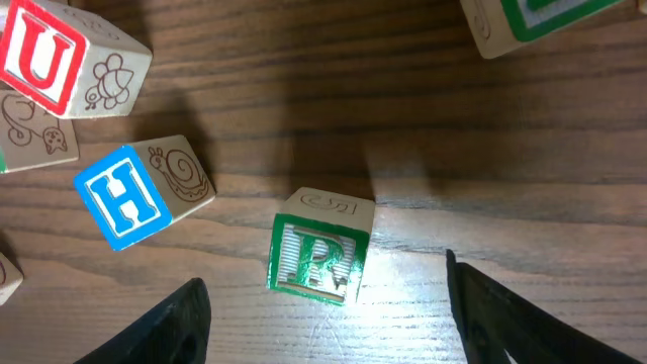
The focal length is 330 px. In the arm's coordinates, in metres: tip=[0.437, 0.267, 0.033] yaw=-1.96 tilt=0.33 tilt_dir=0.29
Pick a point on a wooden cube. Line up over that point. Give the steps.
Wooden cube: at (145, 186)
Where the gripper would land: (325, 286)
Error right in the picture ≈ -0.061 m
Error up in the picture ≈ 0.030 m
Picture right, in the arm's axes = (cos(yaw), sin(yaw)) = (cos(-1.96), sin(-1.96)) = (-0.379, -0.925)
Picture up, in the arm's axes = (-sin(yaw), cos(yaw)) = (0.925, -0.379)
Move = error right * picture right + error up * picture up = -0.061 * (-0.379, -0.925) + 0.030 * (0.925, -0.379) = (0.051, 0.045) m
Target = tip + move = (0.437, 0.267) + (0.051, 0.045) = (0.488, 0.312) m
Distance to move = sqrt(0.051^2 + 0.045^2) = 0.068 m
Lined up already (within 0.02 m)? 0.068 >= 0.02, so no
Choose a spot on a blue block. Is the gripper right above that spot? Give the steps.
Blue block: at (115, 187)
Where the gripper would land: (325, 286)
Error right in the picture ≈ -0.073 m
Error up in the picture ≈ 0.030 m
Picture right, in the arm's axes = (cos(yaw), sin(yaw)) = (cos(-1.96), sin(-1.96)) = (-0.379, -0.925)
Picture up, in the arm's axes = (-sin(yaw), cos(yaw)) = (0.925, -0.379)
Move = error right * picture right + error up * picture up = -0.073 * (-0.379, -0.925) + 0.030 * (0.925, -0.379) = (0.055, 0.056) m
Target = tip + move = (0.437, 0.267) + (0.055, 0.056) = (0.492, 0.323) m
Distance to move = sqrt(0.055^2 + 0.056^2) = 0.078 m
Lined up (within 0.02 m)? 0.078 >= 0.02, so no
